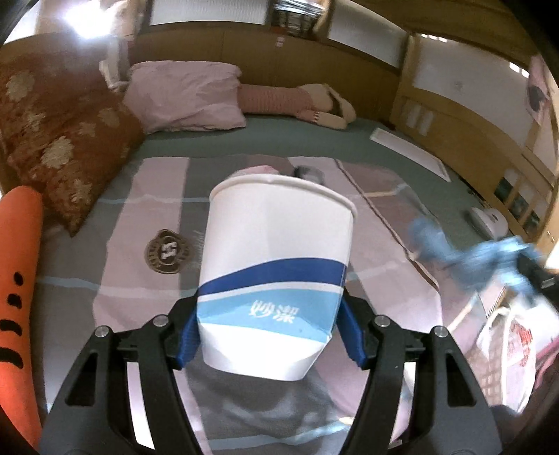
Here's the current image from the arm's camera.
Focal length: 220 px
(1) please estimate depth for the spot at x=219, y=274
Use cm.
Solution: About 8.3 centimetres.
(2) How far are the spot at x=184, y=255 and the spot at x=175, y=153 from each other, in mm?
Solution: About 363 millimetres.
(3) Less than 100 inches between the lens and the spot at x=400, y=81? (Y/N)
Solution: Y.
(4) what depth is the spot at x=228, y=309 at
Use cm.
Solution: About 7.7 centimetres.
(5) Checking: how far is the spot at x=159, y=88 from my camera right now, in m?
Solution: About 0.597 metres.
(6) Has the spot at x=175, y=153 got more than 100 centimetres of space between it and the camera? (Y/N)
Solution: N.
